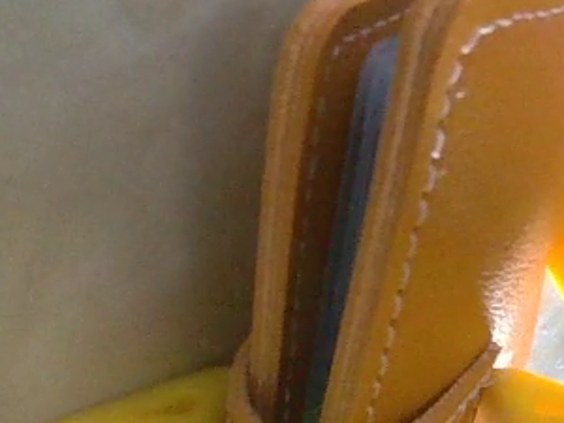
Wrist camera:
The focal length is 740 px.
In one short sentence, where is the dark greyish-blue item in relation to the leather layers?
It is tucked in between the leather layers.
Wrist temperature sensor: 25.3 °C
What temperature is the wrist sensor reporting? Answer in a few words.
25.3 °C
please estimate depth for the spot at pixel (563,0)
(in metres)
Approximately 0.067 meters.
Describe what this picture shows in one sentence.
A close-up of a tan-brown leather item with stitched edges, a strap around its lower part and yellow parts at the bottom, in front of a plain greyish-beige surface.
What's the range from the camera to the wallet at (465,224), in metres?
Approximately 0.068 meters.
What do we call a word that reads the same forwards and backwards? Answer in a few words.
A palindrome
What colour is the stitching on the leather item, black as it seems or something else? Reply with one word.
White
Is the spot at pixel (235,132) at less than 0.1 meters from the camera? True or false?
True.
